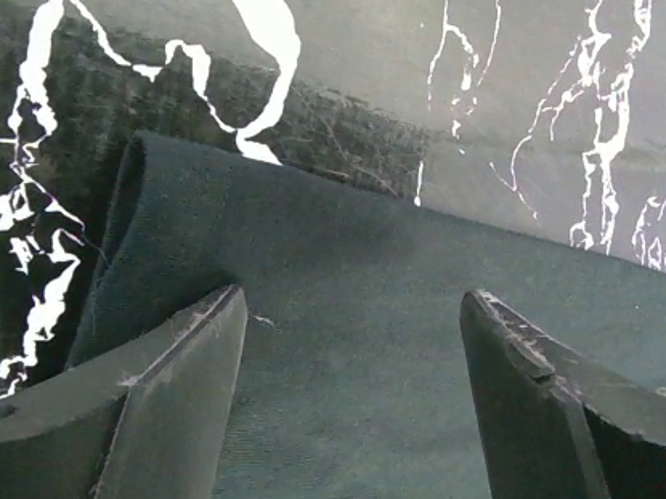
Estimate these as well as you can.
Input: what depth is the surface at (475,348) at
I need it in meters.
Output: Approx. 0.134 m.
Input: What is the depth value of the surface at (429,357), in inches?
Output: Approx. 7.5 in.
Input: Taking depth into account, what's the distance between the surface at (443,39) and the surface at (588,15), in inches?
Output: Approx. 2.4 in.
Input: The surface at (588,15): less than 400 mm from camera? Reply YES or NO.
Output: YES.
